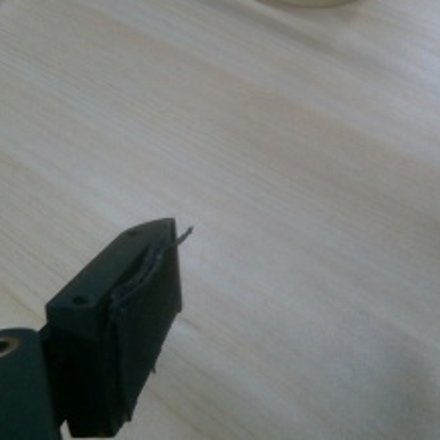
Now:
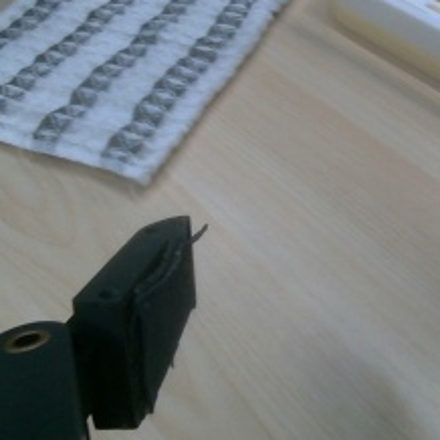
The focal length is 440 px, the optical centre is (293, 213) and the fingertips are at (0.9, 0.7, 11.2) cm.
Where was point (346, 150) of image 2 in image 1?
[113, 47]
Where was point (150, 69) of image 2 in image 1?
out of view
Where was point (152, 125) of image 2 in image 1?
out of view
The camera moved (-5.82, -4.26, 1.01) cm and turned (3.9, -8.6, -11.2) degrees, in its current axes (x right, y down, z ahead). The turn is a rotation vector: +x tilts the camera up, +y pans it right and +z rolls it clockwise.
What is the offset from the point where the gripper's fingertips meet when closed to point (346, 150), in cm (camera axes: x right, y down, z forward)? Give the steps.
Same point in image 1: (113, 47)
Lens distortion: small
Without the rotation = (113, 47) rotated by (-3.9, 8.6, 11.2) degrees = (219, 63)
Parallax in x = 219 − 346 = -127 px
Pixels from centre = 219 − 293 = -74 px
Depth = (focal length × move right − pixels from centre × move ahead) ÷ parallax = (440 × (-5.82) − (-74) × 1.01) ÷ (-127) = (-2560.8 − (-74.74)) ÷ (-127) = -2486.06 ÷ (-127) = 19.6 cm
Right of the camera = (x − centre x) × depth ÷ focal length = (346 − 293) × 19.6 ÷ 440 = 2.4 cm
Down from the camera = (y − centre y) × depth ÷ focal length = (150 − 213) × 19.6 ÷ 440 = -2.8 cm
From the fingertips = (right, down, depth) − fingertips = (2.4, -2.8, 19.6) − (0.9, 0.7, 11.2) = (1.5, -3.5, 8.4) cm
Would closing now pinch that exact spot? no
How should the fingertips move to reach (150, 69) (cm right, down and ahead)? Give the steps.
Same point in image 1: out of view, so can't triangulate
Depth by eye ≈ 22.4 cm
Right of the camera = (x − centre x) × depth ÷ focal length = (150 − 293) × 22.4 ÷ 440 = -7.3 cm
Down from the camera = (y − centre y) × depth ÷ focal length = (69 − 213) × 22.4 ÷ 440 = -7.3 cm
From the fingertips = (right, down, depth) − fingertips = (-7.3, -7.3, 22.4) − (0.9, 0.7, 11.2) = (-8.2, -8.0, 11.2) cm
Would closing now pinch that exact spot? no
